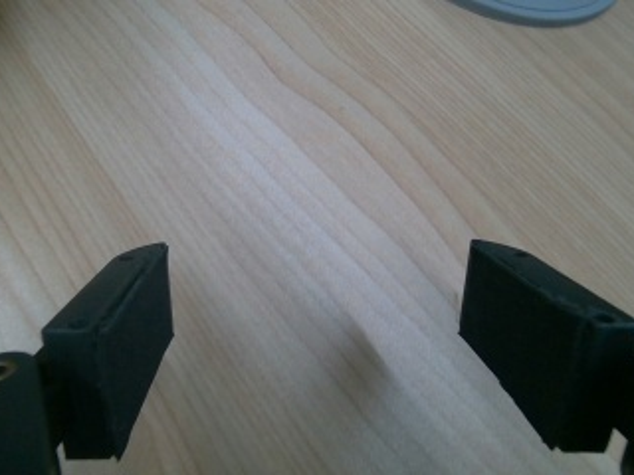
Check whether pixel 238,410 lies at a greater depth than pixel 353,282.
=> no
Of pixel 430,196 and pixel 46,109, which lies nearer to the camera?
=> pixel 46,109
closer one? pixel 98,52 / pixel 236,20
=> pixel 98,52
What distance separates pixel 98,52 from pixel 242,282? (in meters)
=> 0.093 m
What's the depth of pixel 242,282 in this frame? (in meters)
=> 0.122 m
